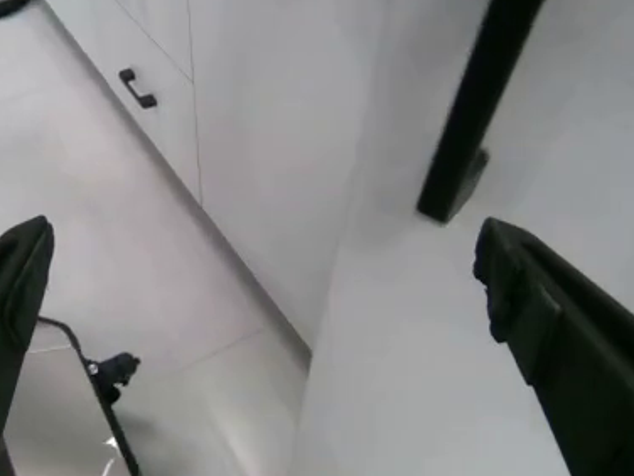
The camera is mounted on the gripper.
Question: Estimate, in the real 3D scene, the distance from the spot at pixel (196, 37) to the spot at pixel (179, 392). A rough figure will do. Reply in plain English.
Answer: Just about 47cm.

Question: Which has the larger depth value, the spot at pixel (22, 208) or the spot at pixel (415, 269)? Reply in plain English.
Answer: The spot at pixel (22, 208) is further away.

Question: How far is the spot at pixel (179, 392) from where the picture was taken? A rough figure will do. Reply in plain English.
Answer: The camera is 74cm from the spot at pixel (179, 392).

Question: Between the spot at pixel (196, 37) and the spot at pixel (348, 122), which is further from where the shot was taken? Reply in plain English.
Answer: The spot at pixel (196, 37) is the more distant one.

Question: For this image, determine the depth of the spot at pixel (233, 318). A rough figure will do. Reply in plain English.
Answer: Roughly 81cm.

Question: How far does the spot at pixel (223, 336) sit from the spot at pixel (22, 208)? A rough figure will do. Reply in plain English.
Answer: Best guess: 45cm.

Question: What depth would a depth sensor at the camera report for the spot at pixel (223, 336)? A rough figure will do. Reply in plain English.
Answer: Depth: 79cm.

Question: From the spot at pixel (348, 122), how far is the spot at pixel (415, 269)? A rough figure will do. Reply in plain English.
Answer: Straight line: 13cm.

